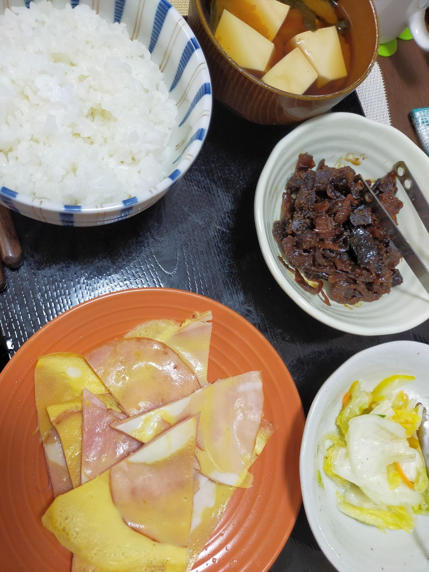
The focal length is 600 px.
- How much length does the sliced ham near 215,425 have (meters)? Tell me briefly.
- 0.080 m end to end.
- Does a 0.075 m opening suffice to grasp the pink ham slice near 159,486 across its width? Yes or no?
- yes
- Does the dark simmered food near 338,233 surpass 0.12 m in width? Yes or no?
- no
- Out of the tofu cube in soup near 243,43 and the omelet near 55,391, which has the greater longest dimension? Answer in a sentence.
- my pick is the omelet
